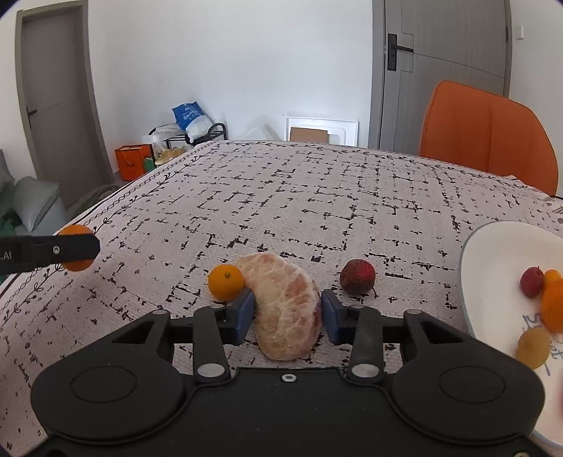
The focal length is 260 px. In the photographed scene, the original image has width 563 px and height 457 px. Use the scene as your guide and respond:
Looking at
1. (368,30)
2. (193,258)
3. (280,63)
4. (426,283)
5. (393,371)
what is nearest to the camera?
(393,371)

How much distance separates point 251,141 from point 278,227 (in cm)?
30.6

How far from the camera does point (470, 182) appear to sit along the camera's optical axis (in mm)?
311

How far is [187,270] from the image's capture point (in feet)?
0.648

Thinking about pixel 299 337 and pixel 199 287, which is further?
pixel 199 287

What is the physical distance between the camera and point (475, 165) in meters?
0.556

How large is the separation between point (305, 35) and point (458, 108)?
1191mm

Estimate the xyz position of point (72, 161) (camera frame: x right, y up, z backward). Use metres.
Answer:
(-2.010, 0.662, -1.758)

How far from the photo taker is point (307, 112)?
1.549 metres

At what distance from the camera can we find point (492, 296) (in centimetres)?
14.6

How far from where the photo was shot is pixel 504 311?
138 mm

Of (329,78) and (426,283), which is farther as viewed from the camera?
(329,78)

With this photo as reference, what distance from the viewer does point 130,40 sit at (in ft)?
4.843

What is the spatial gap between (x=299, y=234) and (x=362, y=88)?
148.1 centimetres

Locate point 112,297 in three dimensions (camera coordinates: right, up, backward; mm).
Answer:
(-141, -52, -170)

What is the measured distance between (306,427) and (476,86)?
1755 mm

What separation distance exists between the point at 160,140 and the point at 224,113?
0.551 meters

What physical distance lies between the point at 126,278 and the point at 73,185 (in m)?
2.560

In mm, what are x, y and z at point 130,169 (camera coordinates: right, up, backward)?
(-1500, 589, -2108)

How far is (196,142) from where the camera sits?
171.2 cm

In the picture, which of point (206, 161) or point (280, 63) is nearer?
point (206, 161)

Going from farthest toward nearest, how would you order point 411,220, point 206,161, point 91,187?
1. point 91,187
2. point 206,161
3. point 411,220

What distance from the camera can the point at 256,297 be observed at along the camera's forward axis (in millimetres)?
162
